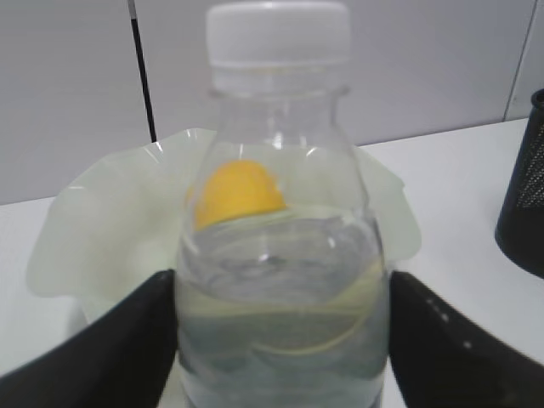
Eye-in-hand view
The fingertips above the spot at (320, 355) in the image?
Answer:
yes
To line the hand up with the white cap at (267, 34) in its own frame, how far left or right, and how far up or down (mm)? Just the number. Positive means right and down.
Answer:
[-8, -71]
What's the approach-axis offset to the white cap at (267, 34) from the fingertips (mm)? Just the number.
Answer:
263
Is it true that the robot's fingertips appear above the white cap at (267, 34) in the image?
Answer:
no
